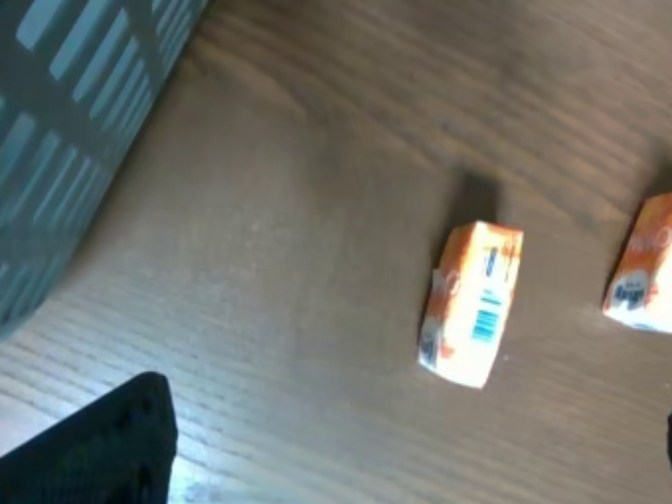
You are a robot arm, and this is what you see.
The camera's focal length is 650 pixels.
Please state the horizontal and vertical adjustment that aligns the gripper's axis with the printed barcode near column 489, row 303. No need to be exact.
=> 3 cm to the right, 11 cm down
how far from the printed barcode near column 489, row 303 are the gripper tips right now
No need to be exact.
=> about 21 cm
